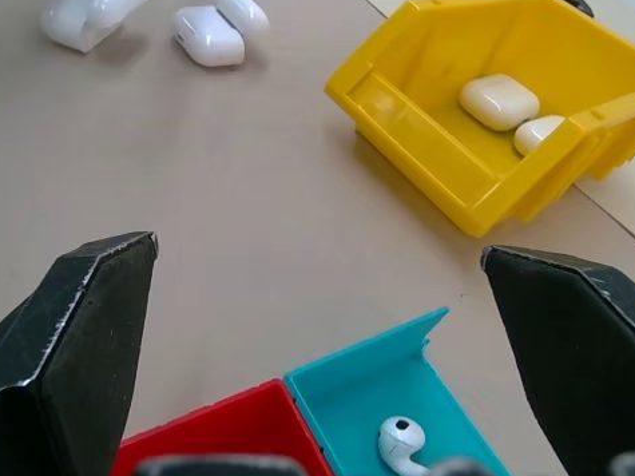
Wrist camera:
**Question:** Can you tell me which is farther away, the surface at <314, 115> or the surface at <218, 169>?
**Answer:** the surface at <314, 115>

**Question:** Tell me the distance from the viewpoint to the surface at <115, 22>. (in m)
**Answer:** 0.285 meters

**Question:** which one closer to camera, the surface at <364, 369> or the surface at <312, 76>?
**Answer:** the surface at <364, 369>

**Question:** Is it the surface at <143, 254> or the surface at <284, 229> that's closer to the camera?
**Answer:** the surface at <143, 254>

